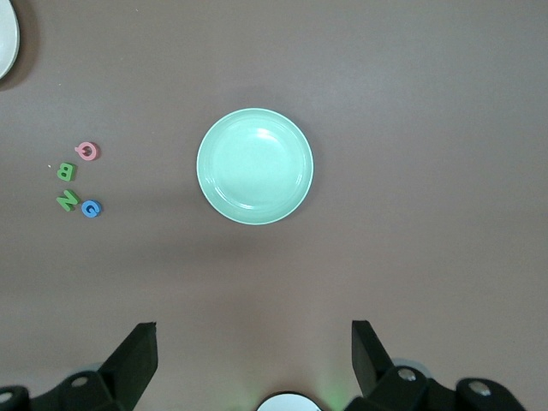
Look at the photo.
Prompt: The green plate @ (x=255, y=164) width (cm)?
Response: Approximately 19.7cm.

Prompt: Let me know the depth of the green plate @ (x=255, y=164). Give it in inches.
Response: Depth: 23.0in.

